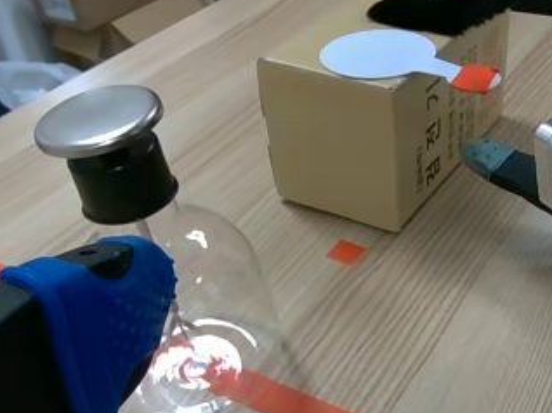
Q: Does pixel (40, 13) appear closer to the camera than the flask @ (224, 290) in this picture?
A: nope
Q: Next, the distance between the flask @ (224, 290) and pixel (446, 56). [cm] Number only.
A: 21.2
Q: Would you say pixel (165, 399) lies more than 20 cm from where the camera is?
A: yep
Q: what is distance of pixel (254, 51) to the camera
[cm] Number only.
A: 71.1
